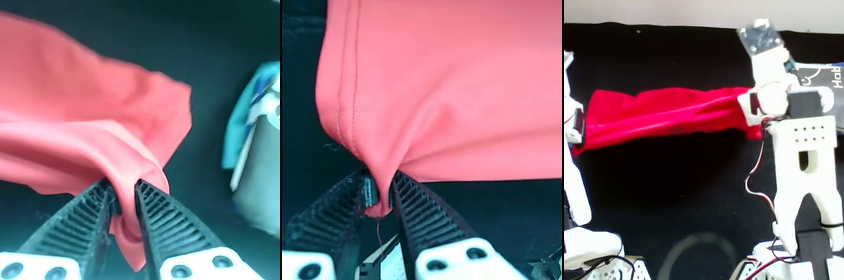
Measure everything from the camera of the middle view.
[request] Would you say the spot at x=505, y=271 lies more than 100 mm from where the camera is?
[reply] No
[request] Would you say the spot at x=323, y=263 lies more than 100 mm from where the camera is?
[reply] No
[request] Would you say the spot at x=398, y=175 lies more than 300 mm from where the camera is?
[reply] No
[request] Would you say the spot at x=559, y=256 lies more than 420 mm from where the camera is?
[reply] No
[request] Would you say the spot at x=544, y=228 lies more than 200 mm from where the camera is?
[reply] Yes
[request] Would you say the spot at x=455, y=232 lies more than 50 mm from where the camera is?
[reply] Yes
